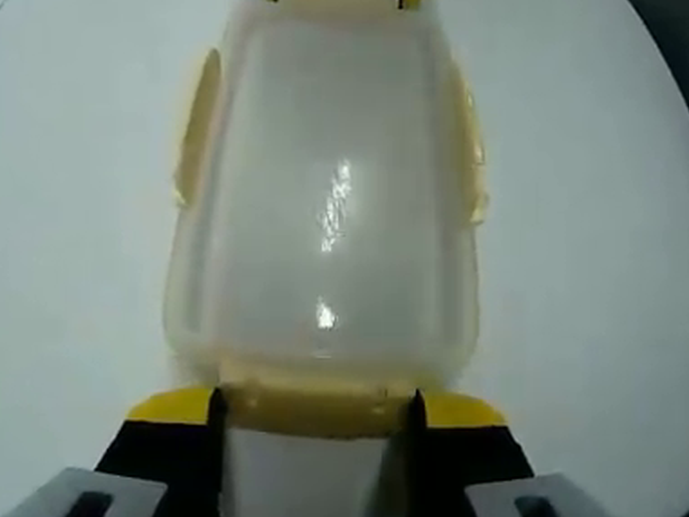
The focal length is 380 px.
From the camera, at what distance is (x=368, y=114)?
0.514 ft

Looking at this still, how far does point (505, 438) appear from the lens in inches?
3.23

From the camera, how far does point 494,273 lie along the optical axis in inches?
5.69

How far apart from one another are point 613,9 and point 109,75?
1.225ft

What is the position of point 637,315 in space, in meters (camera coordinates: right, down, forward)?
(0.143, 0.032, 0.145)

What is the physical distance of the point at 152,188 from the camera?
0.141 metres

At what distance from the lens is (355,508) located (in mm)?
119

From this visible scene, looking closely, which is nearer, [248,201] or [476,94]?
[248,201]

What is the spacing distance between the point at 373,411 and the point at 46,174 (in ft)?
0.577

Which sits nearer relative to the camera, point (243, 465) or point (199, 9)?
point (243, 465)

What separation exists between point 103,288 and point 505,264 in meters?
0.161

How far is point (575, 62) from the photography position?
0.594ft

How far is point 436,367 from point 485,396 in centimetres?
2.4

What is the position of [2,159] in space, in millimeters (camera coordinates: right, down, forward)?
(-182, -47, 138)

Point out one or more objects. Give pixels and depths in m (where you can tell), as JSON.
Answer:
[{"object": "end latch", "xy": [317, 405], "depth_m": 0.115}, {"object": "clear container", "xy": [328, 201]}]

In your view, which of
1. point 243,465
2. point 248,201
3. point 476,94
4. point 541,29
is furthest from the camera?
point 541,29

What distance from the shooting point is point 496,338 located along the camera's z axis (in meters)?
0.138

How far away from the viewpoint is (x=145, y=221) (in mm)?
138
